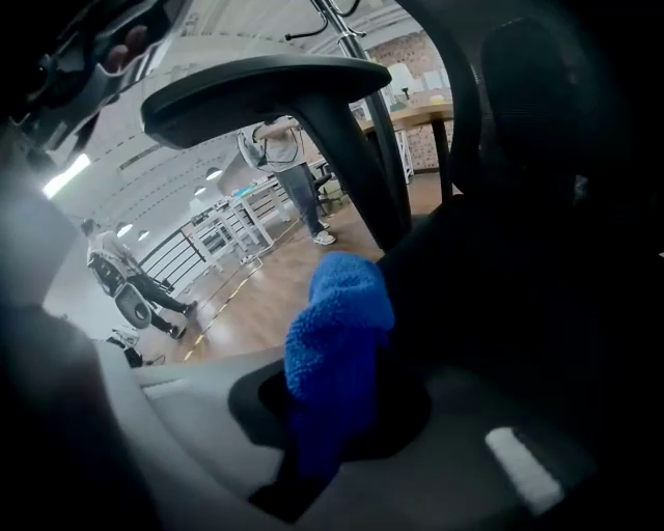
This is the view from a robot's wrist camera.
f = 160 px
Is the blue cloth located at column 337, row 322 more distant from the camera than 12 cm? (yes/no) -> No.
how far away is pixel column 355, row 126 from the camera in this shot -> 12.8 cm.
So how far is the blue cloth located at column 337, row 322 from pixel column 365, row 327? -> 1.5 cm.
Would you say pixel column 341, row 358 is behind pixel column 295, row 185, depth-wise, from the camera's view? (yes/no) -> No.
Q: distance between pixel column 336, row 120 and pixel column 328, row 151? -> 3.2 cm.
